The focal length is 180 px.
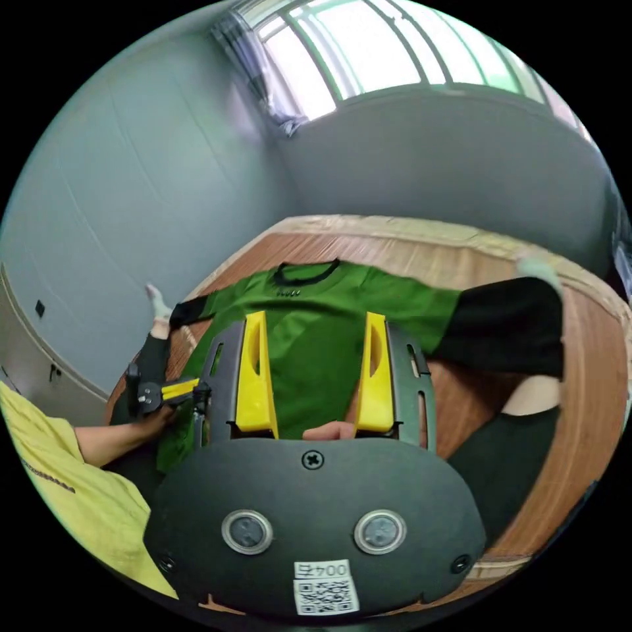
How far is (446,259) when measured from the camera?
0.463 m

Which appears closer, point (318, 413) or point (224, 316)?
point (318, 413)

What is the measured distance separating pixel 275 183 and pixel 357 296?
1.804 metres

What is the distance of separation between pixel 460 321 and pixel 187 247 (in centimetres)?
178.2

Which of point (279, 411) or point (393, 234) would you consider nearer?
point (279, 411)

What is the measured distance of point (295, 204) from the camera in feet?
6.047

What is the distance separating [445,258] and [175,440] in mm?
963

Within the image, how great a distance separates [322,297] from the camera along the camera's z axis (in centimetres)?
52.5

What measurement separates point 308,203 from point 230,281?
4.741 ft

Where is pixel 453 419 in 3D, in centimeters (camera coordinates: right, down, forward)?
(23.2, 16.9, 24.0)

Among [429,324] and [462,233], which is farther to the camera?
[462,233]

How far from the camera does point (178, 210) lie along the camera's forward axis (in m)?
1.054

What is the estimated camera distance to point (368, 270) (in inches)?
20.58

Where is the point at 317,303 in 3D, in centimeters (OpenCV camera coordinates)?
(-0.2, -4.9, 51.0)

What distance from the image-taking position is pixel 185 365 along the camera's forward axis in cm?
53.3

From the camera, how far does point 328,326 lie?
1.482 ft

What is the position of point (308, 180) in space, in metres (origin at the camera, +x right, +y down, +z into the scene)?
(-0.097, -1.373, 1.503)

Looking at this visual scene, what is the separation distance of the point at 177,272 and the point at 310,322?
1.462 m

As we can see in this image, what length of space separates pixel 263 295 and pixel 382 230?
1.750ft

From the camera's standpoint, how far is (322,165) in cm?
127.7

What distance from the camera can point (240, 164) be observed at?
121.6 cm

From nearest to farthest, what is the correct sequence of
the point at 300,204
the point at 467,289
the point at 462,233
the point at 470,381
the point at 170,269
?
the point at 470,381 < the point at 467,289 < the point at 462,233 < the point at 170,269 < the point at 300,204

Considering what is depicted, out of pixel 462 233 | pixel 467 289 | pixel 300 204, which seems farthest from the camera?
pixel 300 204
